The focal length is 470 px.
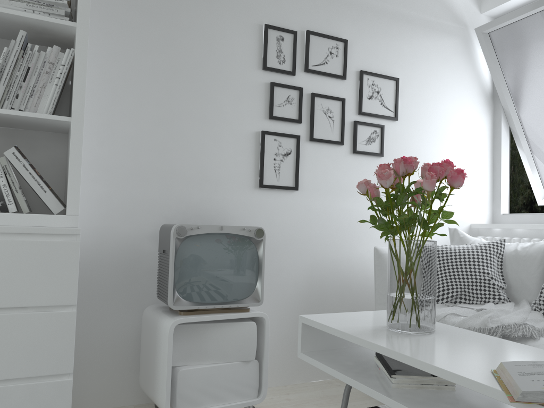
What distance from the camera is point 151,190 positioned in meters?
2.26

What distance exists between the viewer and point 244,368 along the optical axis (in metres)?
2.03

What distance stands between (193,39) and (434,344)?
1.81 meters

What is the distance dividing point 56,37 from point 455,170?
1667 mm

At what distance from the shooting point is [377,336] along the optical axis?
1.51 m

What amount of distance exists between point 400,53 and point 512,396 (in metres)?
2.43

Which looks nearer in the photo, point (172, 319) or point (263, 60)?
point (172, 319)

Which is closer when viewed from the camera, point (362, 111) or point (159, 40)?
point (159, 40)

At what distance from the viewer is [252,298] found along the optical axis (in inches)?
81.3

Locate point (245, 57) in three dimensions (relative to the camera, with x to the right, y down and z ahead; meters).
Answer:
(-0.14, -0.78, 2.50)

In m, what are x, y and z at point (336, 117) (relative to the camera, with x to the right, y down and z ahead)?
(0.37, -0.50, 2.73)

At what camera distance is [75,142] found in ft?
6.03

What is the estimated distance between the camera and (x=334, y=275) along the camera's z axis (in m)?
2.70

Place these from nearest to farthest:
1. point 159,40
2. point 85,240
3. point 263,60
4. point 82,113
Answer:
point 82,113, point 85,240, point 159,40, point 263,60

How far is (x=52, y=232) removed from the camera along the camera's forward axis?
167cm

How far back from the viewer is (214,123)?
7.92 ft

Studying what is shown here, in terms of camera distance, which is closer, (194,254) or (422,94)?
(194,254)

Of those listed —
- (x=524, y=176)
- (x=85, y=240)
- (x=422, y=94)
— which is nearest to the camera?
(x=85, y=240)

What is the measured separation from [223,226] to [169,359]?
57 cm

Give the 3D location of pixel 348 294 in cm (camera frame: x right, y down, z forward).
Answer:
(45, 52, 274)

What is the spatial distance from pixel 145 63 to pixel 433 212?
4.91 feet

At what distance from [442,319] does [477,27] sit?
2.08 meters

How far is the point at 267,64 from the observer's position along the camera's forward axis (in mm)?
2543
